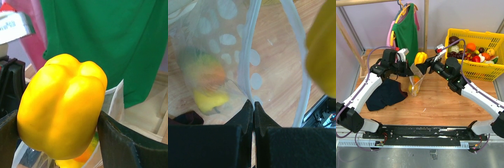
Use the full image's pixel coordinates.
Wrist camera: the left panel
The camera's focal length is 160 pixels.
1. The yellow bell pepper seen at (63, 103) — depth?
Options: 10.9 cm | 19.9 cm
10.9 cm
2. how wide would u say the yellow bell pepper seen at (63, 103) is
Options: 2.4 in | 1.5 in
2.4 in
